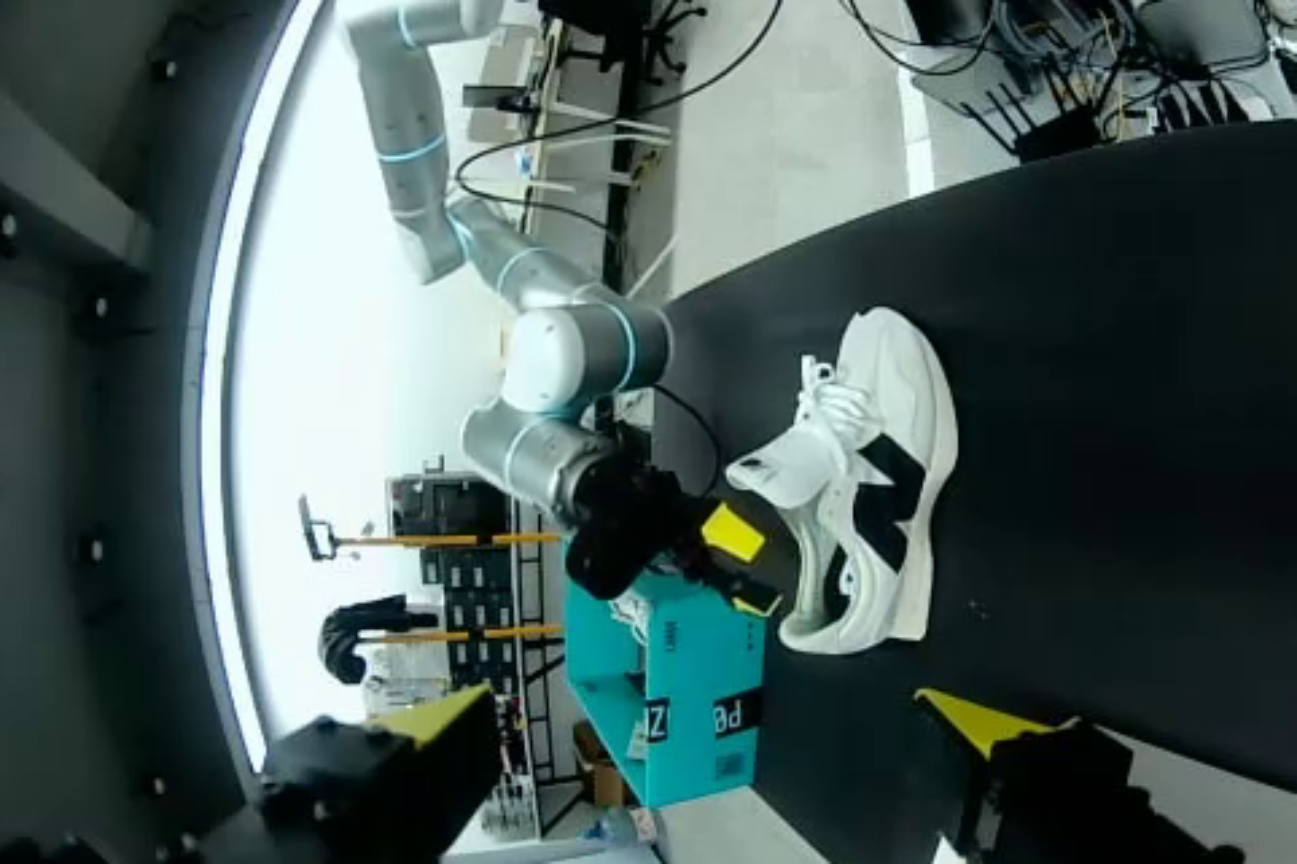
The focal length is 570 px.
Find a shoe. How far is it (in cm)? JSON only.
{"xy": [865, 458], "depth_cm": 42.3}
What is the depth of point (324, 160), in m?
2.453
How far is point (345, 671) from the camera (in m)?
2.303
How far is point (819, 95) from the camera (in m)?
1.627
